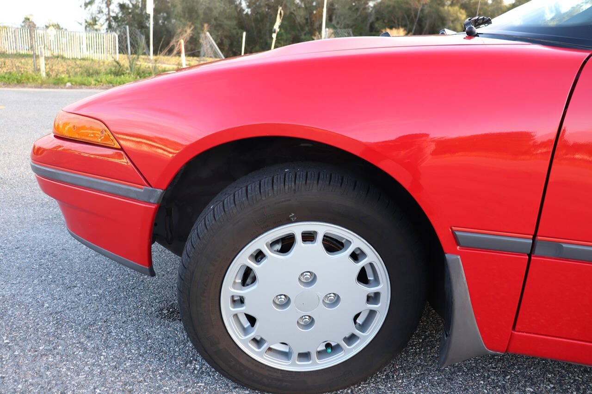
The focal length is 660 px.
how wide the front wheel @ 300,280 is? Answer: Best guess: 0.57 m.
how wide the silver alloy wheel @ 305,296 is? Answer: Best guess: 0.39 m.
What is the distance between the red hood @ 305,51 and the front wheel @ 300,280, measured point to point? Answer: Looks like 0.54 m.
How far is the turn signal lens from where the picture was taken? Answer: Estimated at 1.64 m.
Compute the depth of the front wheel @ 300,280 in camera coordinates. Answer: Approximately 1.52 m.
